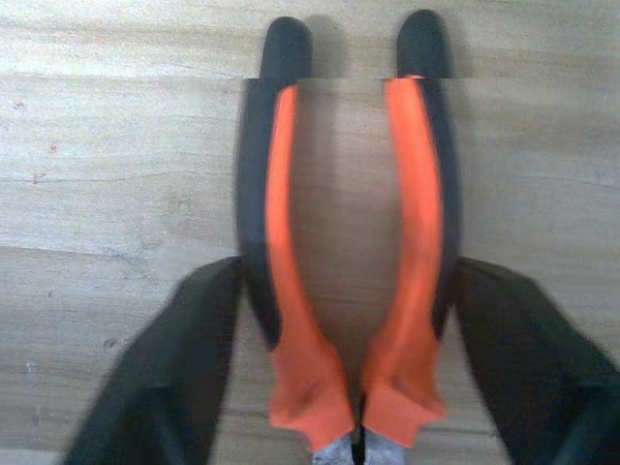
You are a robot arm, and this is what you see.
[INFO] the pliers at (418, 213) depth value: 91mm
[INFO] range the spot at pixel (261, 182) to the pliers at (418, 213): 38mm
[INFO] the spot at pixel (65, 157) distance from the spot at pixel (405, 418): 113mm
[INFO] Distance (the spot at pixel (318, 216), the spot at pixel (589, 302)): 83mm
[INFO] the spot at pixel (318, 216) z distance from camera: 106mm
[INFO] camera depth of the spot at pixel (338, 294): 107mm
[INFO] the spot at pixel (589, 302) depth from viewpoint: 110mm
